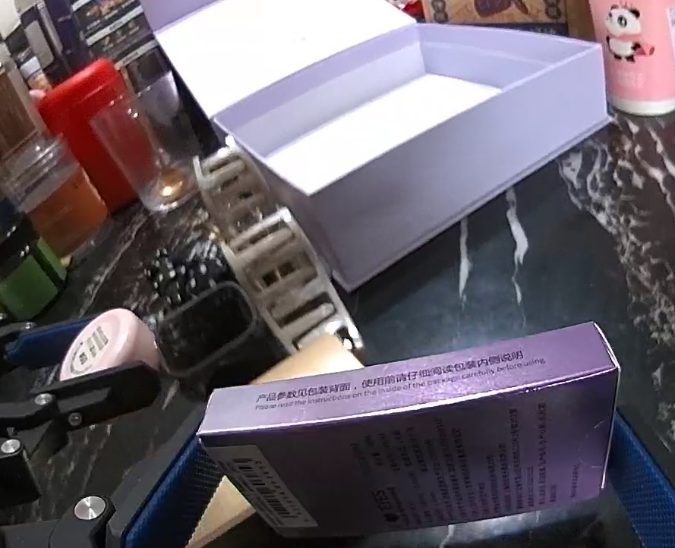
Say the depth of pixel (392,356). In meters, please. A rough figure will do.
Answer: 0.20
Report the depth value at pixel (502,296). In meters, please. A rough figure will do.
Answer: 0.20
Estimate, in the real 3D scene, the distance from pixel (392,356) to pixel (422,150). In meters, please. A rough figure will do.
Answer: 0.10
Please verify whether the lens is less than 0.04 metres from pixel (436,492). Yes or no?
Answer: no
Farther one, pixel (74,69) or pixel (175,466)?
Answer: pixel (74,69)
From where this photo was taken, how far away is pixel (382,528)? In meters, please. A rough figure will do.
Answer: 0.11
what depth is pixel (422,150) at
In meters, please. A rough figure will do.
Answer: 0.22
